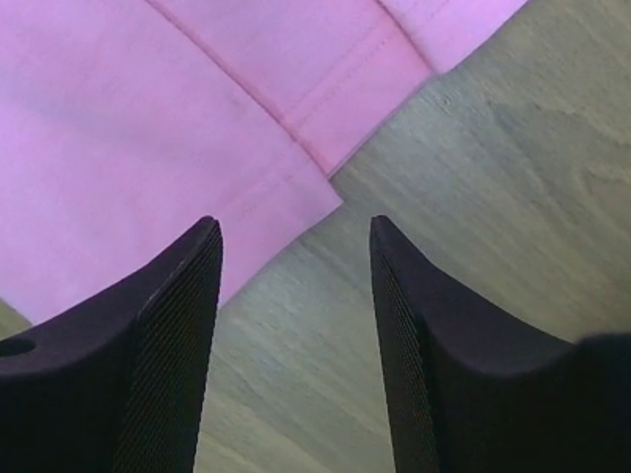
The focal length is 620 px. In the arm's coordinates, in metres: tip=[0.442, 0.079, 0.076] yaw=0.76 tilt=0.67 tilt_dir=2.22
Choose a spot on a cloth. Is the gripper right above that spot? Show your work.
Cloth: at (121, 3)
Going straight down, the gripper lands at: (285, 176)
Gap right in the picture ≈ -0.049 m
Gap up in the picture ≈ 0.055 m
Picture right, in the arm's axes = (cos(yaw), sin(yaw)) = (cos(0.76), sin(0.76)) = (0.725, 0.689)
Picture up, in the arm's axes = (-sin(yaw), cos(yaw)) = (-0.689, 0.725)
Move = gap right · picture right + gap up · picture up = -0.049 · (0.725, 0.689) + 0.055 · (-0.689, 0.725) = (-0.073, 0.006) m
Goal = tip + move = (0.442, 0.079) + (-0.073, 0.006) = (0.369, 0.085) m
Length of the move = √((-0.073)² + 0.006²) = 0.073 m
Lined up (within 0.02 m)? 0.073 ≥ 0.02, so no
